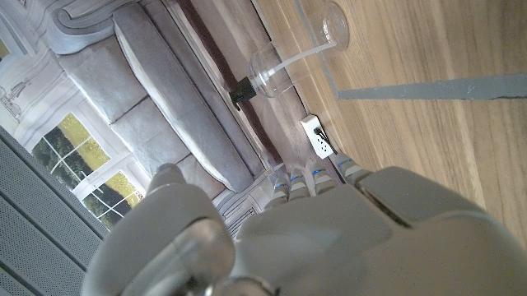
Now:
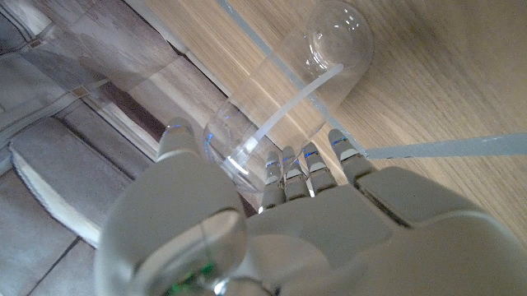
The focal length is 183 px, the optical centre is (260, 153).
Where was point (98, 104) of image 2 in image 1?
[168, 2]
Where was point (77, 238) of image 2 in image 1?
[147, 95]
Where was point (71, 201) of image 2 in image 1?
[146, 69]
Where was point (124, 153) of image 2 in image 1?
[181, 47]
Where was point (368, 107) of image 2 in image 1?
[339, 58]
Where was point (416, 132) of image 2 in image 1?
[356, 81]
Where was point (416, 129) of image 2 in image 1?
[356, 78]
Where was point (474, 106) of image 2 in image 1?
[372, 67]
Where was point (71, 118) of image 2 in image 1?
[149, 8]
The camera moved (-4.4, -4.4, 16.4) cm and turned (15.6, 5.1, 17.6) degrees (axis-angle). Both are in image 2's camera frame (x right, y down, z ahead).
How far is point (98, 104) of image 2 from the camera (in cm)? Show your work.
Same point in image 1: (168, 2)
Lens distortion: small, but non-square pixels can throw off triangulation
Depth by eye ≈ 37.9 cm
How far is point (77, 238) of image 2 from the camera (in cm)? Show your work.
Same point in image 1: (147, 95)
Lens distortion: small, but non-square pixels can throw off triangulation
Depth by eye ≈ 33.0 cm
